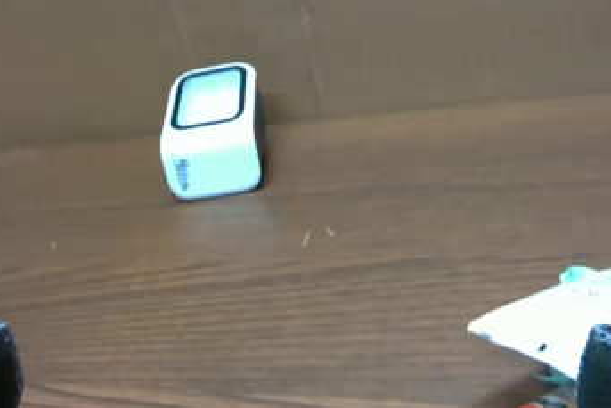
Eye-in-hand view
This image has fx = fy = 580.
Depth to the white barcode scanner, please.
~51.8 centimeters
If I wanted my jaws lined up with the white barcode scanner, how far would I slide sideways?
7.7 centimeters to the left
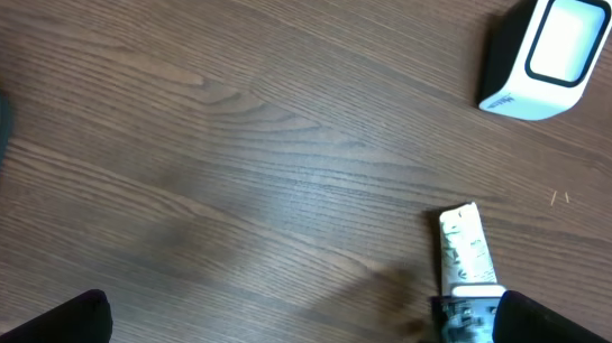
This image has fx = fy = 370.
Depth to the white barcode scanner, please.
~36.0 centimeters
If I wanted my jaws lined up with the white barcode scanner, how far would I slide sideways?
25.4 centimeters to the right
